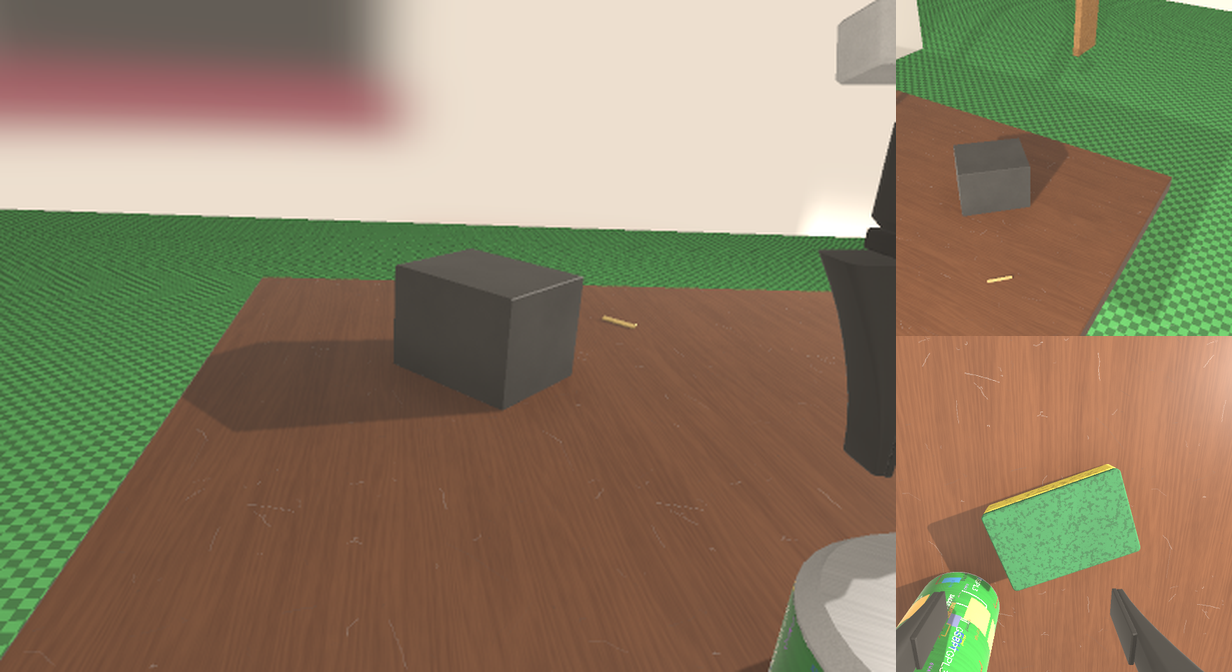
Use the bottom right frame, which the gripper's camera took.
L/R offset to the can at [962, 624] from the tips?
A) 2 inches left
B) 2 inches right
A
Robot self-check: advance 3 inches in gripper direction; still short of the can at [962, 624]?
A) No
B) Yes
A
